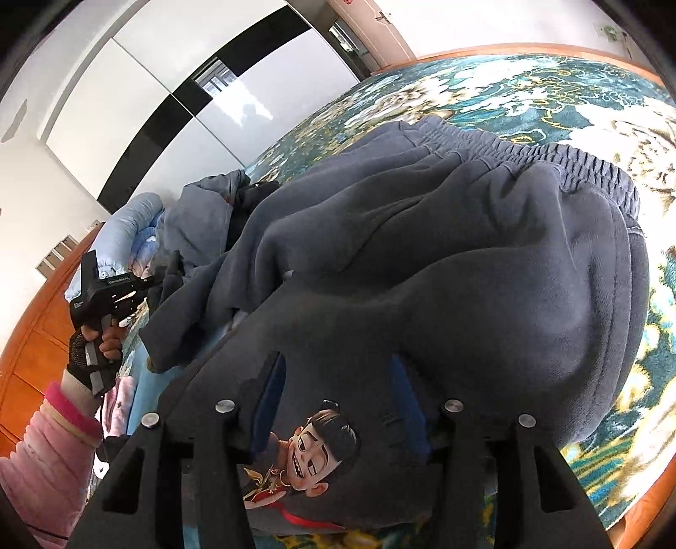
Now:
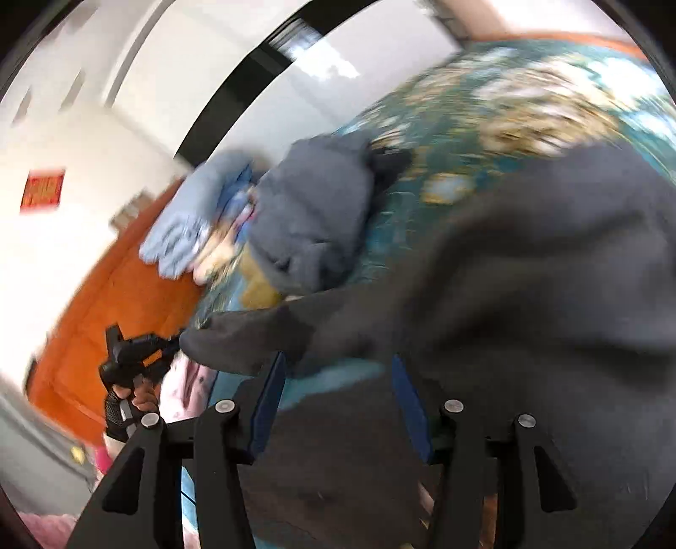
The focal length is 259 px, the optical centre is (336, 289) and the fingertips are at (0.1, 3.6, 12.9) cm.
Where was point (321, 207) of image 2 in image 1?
[196, 239]
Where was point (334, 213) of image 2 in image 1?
[203, 242]
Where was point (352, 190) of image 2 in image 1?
[217, 222]
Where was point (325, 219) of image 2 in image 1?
[197, 248]
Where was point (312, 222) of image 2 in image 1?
[187, 251]
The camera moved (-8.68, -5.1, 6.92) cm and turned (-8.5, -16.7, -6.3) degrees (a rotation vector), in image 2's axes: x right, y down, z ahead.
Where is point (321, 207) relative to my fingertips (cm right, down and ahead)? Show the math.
In image 1: (196, 239)
Lens distortion: too large to triangulate
Depth by eye ≈ 33.6 cm
Right of the camera ≈ -2.1 cm
Down from the camera ≈ -11.1 cm
From the fingertips = (right, down, depth) − fingertips = (-2.1, -11.1, 33.6) − (0.1, 3.6, 12.9) = (-2.2, -14.7, 20.7) cm
Between the fingers? no
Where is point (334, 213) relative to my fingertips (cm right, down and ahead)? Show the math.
In image 1: (203, 242)
Lens distortion: too large to triangulate
Depth by eye ≈ 33.0 cm
Right of the camera ≈ -0.3 cm
Down from the camera ≈ -10.0 cm
From the fingertips = (right, down, depth) − fingertips = (-0.3, -10.0, 33.0) − (0.1, 3.6, 12.9) = (-0.4, -13.6, 20.1) cm
Between the fingers? no
